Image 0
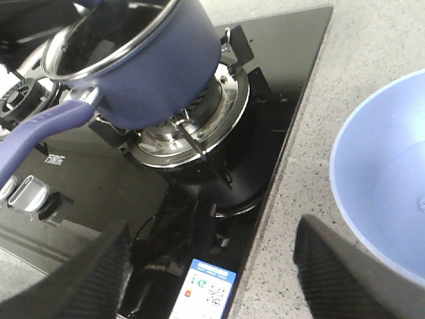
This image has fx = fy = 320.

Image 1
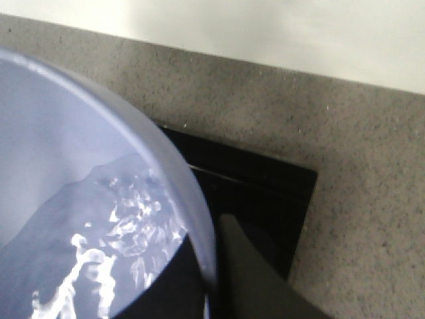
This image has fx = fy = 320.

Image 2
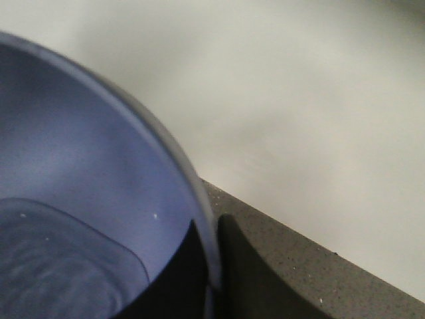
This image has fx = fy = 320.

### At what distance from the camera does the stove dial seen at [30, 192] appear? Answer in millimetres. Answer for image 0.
438 mm

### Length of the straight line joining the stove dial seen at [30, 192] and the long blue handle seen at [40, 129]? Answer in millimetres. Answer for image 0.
224 mm

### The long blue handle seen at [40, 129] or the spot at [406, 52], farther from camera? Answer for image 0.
the spot at [406, 52]

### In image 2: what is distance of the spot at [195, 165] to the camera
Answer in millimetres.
386 mm

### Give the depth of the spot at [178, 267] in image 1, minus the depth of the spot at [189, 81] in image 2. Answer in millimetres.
-219 mm

